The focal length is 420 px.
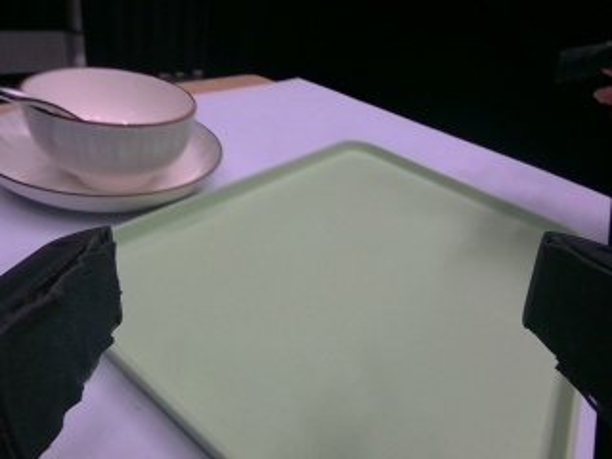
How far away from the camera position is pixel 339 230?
1.097 ft

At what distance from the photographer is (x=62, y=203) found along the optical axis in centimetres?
25.3

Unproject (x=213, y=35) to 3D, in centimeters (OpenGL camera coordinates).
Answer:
(-37.1, 77.4, -163.1)

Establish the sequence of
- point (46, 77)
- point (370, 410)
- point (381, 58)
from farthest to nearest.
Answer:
1. point (381, 58)
2. point (46, 77)
3. point (370, 410)

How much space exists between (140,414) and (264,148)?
0.323 metres

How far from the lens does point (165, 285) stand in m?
0.238

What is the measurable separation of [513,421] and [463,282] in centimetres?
11.4

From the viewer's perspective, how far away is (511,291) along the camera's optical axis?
316 millimetres

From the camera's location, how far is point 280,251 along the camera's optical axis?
0.293 meters

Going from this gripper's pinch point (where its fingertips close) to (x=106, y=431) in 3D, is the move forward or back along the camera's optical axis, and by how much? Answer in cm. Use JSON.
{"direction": "forward", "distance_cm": 5.0}

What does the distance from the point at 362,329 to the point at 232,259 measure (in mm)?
95

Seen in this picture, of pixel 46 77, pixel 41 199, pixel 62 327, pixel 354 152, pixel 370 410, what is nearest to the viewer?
pixel 62 327

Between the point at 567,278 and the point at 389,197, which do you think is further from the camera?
the point at 389,197

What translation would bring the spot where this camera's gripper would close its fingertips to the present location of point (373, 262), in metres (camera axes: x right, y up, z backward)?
(0.046, -0.017, -0.194)

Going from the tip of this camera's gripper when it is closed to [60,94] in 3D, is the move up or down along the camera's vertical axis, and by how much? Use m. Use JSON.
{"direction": "up", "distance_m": 0.105}

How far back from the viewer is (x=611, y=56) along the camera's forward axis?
0.348 meters

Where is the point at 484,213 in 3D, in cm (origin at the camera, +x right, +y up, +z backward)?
(17.6, 1.6, -42.1)

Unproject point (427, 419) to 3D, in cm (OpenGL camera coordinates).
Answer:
(5.9, -9.3, -20.4)

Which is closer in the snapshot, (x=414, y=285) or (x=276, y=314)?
(x=276, y=314)

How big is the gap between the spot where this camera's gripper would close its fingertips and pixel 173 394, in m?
0.115

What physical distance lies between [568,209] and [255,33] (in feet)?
4.433

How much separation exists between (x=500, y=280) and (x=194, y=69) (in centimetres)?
273.5

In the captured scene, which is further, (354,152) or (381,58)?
(381,58)

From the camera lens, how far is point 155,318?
21.7 cm

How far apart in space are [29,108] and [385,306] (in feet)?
0.836

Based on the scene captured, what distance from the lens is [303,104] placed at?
0.617 meters

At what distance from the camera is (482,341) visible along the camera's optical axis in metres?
0.263
